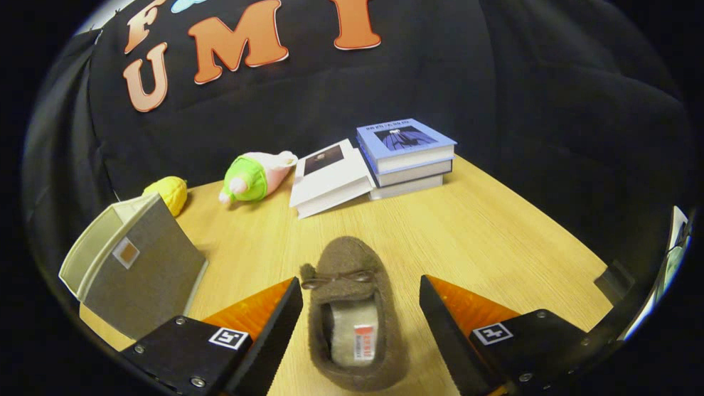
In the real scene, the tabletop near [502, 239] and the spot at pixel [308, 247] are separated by 303 mm, point to point.
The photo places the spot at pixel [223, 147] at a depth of 757 mm.
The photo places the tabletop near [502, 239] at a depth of 287 mm.
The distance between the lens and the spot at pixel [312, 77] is 668 mm.
